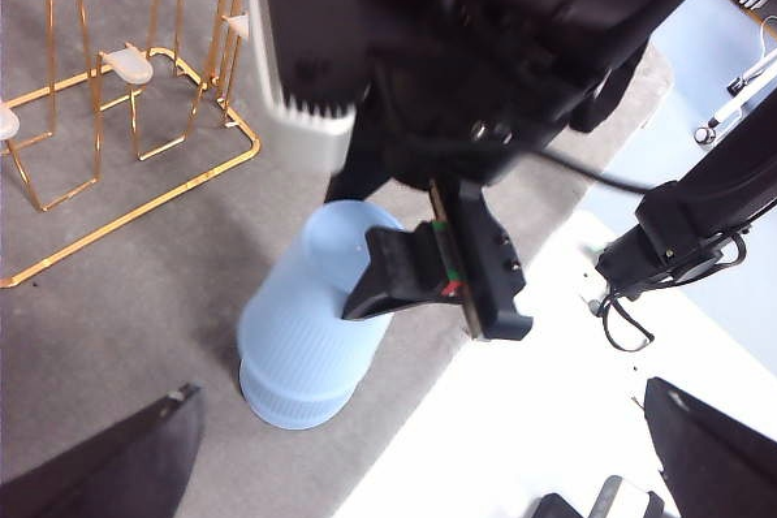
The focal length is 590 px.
**Should you shift left or right to be lined up with the ribbed blue cup? Reply in plain English.**
Going by the photo, left.

**how far do the fingers have to go forward to get to the ribbed blue cup
Answer in metres. Reply in plain English.**
Something like 0.192 metres.

